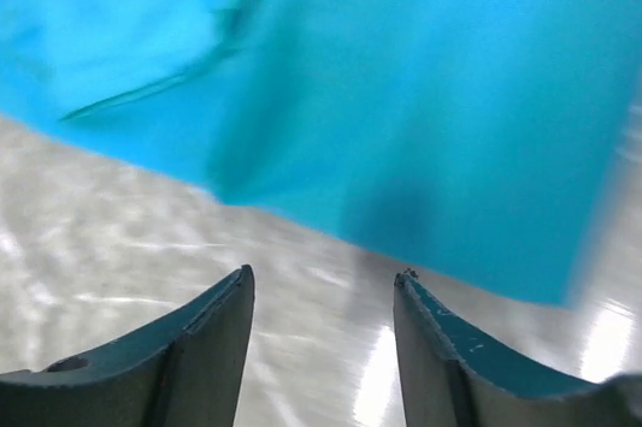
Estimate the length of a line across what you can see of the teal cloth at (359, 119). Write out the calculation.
True size ≈ 33.2 cm
Edges: (19, 119), (624, 119)
Size in pixels = 624 − 19 = 605 px
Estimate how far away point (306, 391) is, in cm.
25.0
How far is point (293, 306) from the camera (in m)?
0.25
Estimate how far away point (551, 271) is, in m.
0.22
